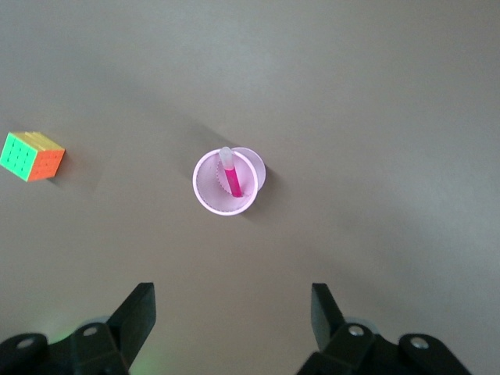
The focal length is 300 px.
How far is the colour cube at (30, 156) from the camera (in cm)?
53.9
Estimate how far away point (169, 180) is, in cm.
52.3
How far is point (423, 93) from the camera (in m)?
0.426
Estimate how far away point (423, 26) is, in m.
0.408
